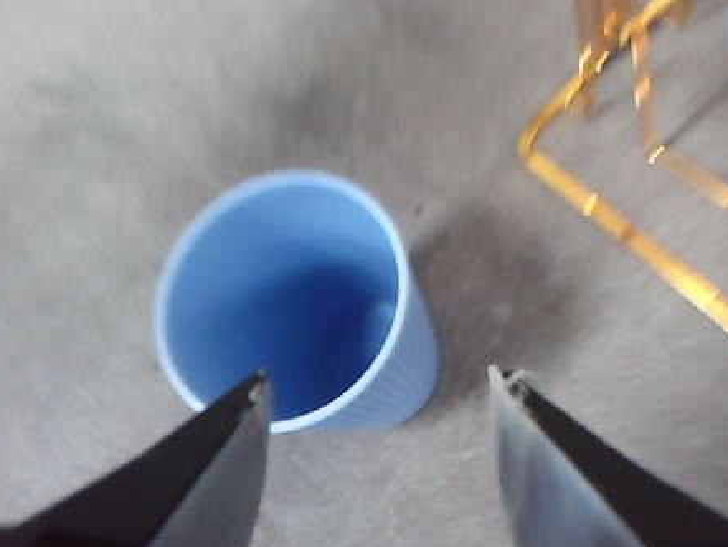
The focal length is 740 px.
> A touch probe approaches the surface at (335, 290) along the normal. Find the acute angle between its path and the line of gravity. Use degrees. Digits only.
84
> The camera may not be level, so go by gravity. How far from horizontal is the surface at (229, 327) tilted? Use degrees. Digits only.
80
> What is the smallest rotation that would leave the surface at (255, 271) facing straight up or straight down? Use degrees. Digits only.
82
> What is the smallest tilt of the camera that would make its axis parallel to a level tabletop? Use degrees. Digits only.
64
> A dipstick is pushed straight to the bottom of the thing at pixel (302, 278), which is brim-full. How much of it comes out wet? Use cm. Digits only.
10
